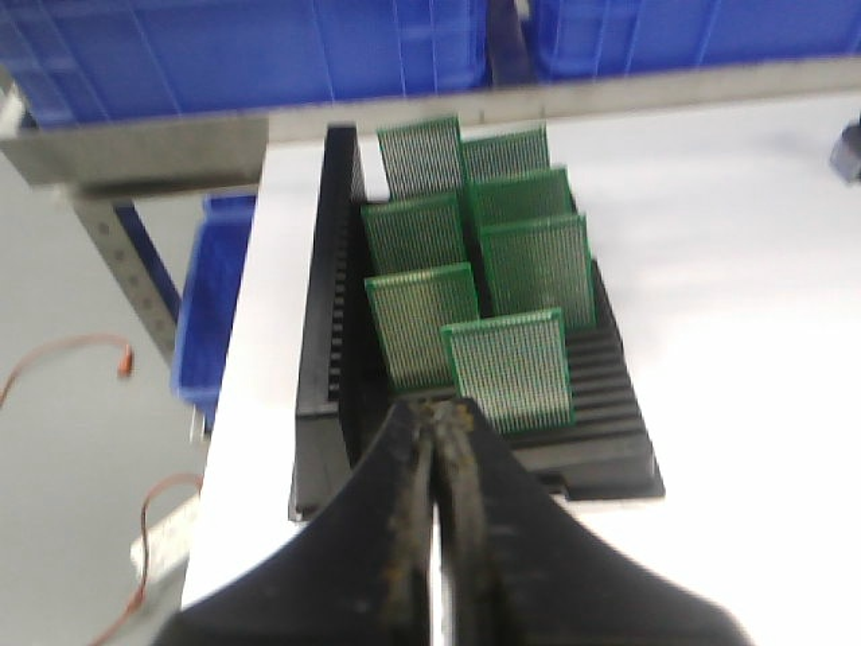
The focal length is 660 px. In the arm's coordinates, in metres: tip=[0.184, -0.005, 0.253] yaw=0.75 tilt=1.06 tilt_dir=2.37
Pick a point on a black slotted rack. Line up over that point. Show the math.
Black slotted rack: at (330, 405)
Going straight down, the gripper lands: below the picture
Offset right in the picture ≈ -0.052 m
Offset up in the picture ≈ 0.103 m
Picture right, in the arm's axes = (cos(yaw), sin(yaw)) = (cos(0.75), sin(0.75)) = (0.732, 0.682)
Picture up, in the arm's axes = (-sin(yaw), cos(yaw)) = (-0.682, 0.732)
Move = offset right * picture right + offset up * picture up = -0.052 * (0.732, 0.682) + 0.103 * (-0.682, 0.732) = (-0.108, 0.040) m
Goal = tip + move = (0.184, -0.005) + (-0.108, 0.040) = (0.076, 0.035) m
Length of the move = sqrt((-0.108)^2 + 0.040^2) = 0.115 m
Lined up before the move (within 0.02 m)? 0.115 >= 0.02, so no
